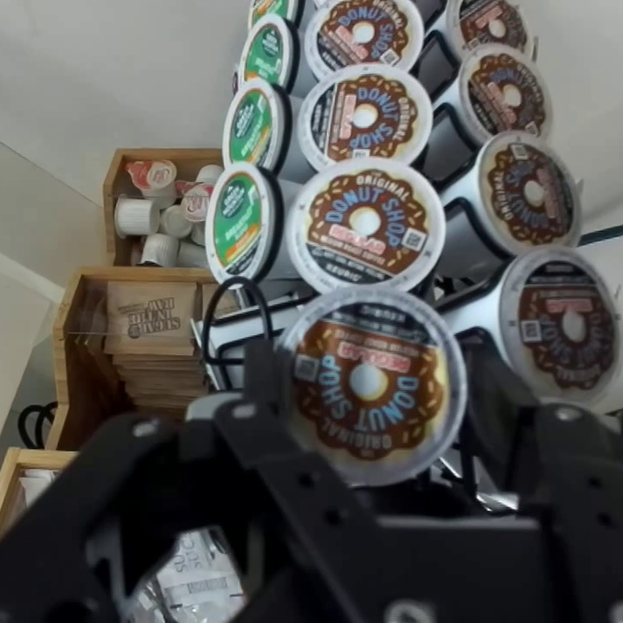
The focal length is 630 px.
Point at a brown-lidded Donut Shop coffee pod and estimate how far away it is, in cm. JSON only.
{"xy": [369, 420], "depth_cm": 16.2}
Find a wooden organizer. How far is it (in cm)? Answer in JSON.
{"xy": [72, 346], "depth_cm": 43.0}
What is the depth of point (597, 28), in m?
0.408
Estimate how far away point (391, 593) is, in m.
0.072
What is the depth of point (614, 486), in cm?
9.6
